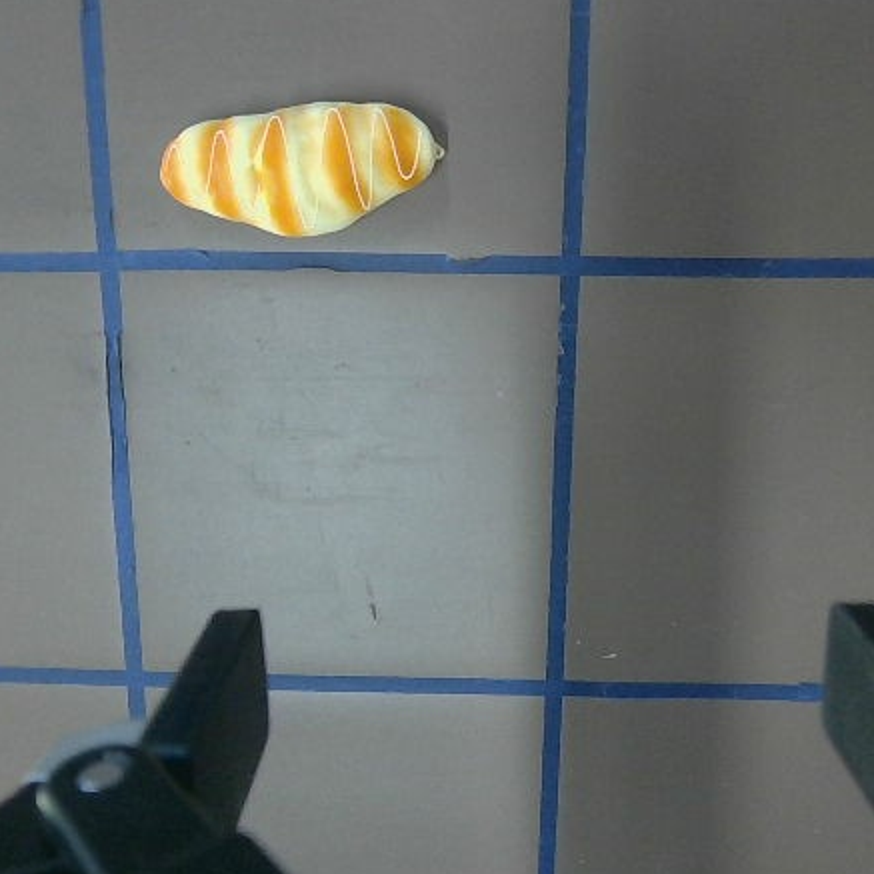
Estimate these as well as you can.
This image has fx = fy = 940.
**Question:** How far are the pincers' tips from the yellow-orange striped bread roll at <295, 173>?
**Answer:** 33.0 centimetres

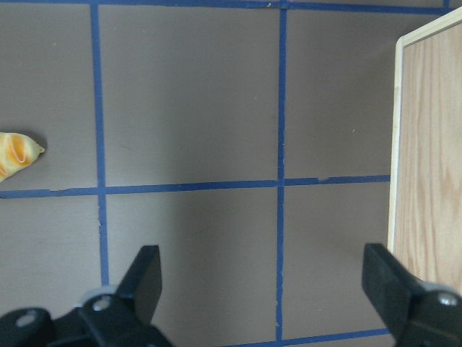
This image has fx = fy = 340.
**Question:** How far are the pincers' tips from the yellow-orange striped bread roll at <19, 151>?
**Answer:** 35.9 centimetres

